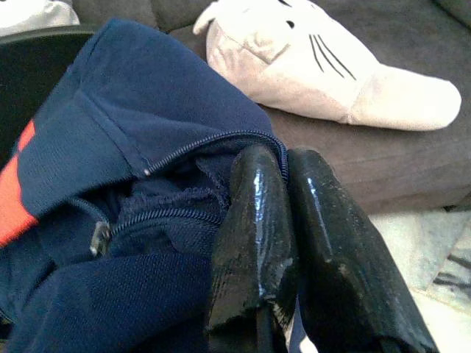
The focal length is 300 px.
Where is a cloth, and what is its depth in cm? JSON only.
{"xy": [293, 59], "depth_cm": 43.5}
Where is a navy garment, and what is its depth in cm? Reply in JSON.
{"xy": [141, 130], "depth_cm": 12.5}
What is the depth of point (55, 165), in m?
0.126
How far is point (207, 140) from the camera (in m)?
0.104
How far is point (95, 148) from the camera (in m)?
0.126
